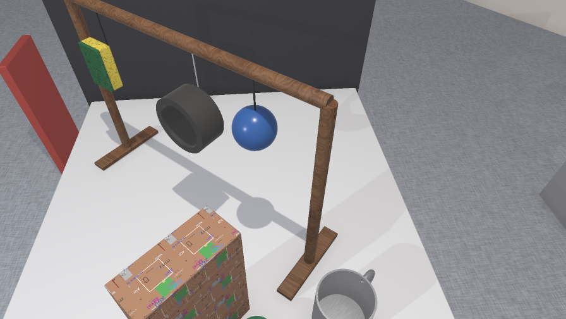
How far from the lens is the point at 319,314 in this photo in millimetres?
544

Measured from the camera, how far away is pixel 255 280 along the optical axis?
2.154ft

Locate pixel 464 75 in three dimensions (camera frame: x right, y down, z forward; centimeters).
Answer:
(115.9, -53.8, 235.7)

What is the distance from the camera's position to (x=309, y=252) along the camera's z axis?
639mm

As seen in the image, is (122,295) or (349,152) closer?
(122,295)

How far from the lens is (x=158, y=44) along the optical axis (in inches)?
36.09

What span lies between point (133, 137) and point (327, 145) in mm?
605

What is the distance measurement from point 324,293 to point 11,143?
1910 millimetres

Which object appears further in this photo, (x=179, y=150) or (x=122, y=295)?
(x=179, y=150)

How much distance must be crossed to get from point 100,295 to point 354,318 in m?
0.432

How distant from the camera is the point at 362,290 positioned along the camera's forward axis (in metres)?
0.590

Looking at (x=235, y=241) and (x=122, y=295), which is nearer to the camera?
(x=122, y=295)

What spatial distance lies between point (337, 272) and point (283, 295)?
11.3 centimetres

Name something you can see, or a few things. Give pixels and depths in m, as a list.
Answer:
- mug (345, 295): 0.635 m
- sponge (100, 64): 0.652 m
- ball (254, 128): 0.503 m

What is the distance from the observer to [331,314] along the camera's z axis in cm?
61.3

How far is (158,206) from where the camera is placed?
2.516ft

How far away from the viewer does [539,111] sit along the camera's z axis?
2.102 metres

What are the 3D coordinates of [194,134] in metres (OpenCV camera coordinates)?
(-0.148, -0.041, 0.614)
